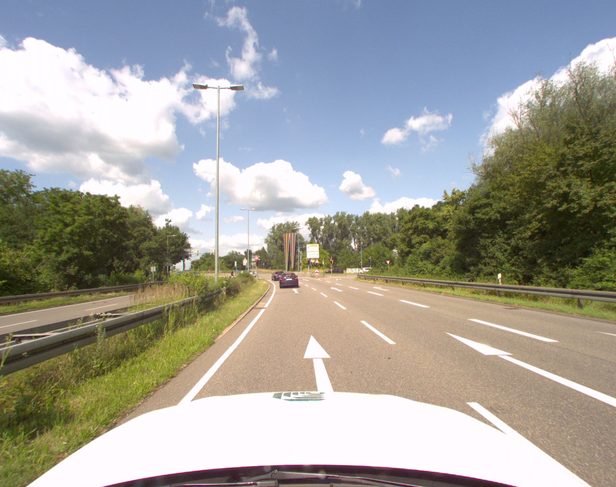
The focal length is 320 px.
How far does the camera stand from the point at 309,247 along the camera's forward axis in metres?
58.1

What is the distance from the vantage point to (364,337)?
7.02 metres

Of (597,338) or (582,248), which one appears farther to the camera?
(582,248)

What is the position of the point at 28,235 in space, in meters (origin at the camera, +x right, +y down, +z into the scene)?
(-36.06, -1.03, 39.43)

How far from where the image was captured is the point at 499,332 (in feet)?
25.0

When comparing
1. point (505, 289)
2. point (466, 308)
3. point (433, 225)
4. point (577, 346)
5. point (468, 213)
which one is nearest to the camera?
point (577, 346)

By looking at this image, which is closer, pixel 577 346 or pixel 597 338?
pixel 577 346

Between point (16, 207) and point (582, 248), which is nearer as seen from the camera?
point (582, 248)

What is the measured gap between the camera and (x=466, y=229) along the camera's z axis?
73.3 ft

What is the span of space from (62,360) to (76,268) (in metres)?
24.8

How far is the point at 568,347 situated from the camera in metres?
6.09

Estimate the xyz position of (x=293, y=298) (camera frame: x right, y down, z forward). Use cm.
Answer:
(-85, 307, 1757)

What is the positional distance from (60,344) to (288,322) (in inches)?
237

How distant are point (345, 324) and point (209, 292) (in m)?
4.92

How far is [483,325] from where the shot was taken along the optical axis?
855cm

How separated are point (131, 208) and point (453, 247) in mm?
41360

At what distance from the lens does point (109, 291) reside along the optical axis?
93.7 feet

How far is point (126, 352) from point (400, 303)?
11.5 metres

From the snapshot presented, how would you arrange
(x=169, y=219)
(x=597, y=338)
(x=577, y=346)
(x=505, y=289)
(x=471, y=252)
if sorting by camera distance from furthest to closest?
(x=169, y=219)
(x=471, y=252)
(x=505, y=289)
(x=597, y=338)
(x=577, y=346)

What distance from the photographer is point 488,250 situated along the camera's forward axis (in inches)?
818

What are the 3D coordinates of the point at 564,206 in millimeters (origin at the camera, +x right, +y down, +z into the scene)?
(11435, -1578, 14974)

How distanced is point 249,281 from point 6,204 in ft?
149

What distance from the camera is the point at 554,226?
1741cm
